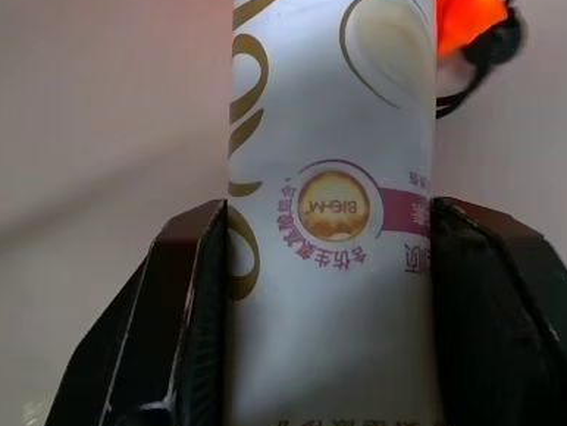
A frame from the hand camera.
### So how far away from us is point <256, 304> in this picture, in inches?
Roughly 3.2 inches

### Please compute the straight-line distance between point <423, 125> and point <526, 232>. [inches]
Roughly 1.1 inches

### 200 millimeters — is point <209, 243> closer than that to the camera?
Yes

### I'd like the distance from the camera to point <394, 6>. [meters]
Roughly 0.094 meters

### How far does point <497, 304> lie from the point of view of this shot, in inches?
Roughly 2.8 inches

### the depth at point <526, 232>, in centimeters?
Roughly 7.6 centimeters

